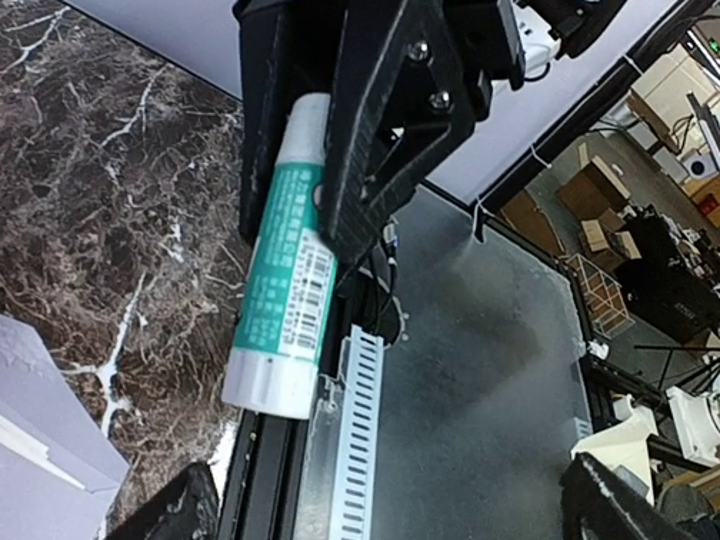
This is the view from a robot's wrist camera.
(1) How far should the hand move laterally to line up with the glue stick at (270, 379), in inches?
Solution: left: 1.1 inches
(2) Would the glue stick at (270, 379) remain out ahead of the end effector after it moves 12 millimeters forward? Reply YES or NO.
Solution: YES
